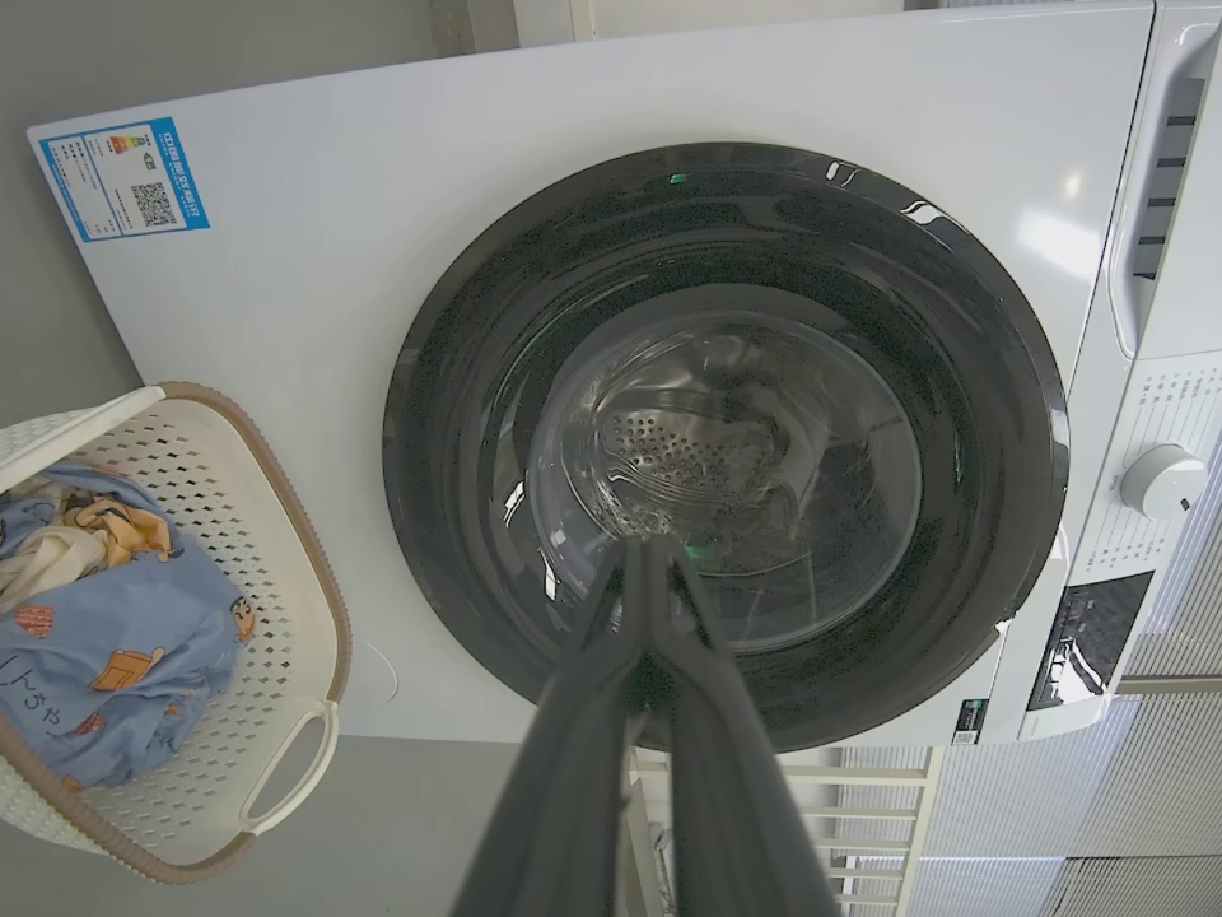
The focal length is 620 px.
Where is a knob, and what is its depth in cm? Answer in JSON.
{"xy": [1165, 479], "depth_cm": 42.7}
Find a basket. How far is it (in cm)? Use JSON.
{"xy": [175, 823], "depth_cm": 39.4}
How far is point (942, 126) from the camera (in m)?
0.333
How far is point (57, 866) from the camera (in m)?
0.396
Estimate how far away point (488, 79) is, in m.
0.337
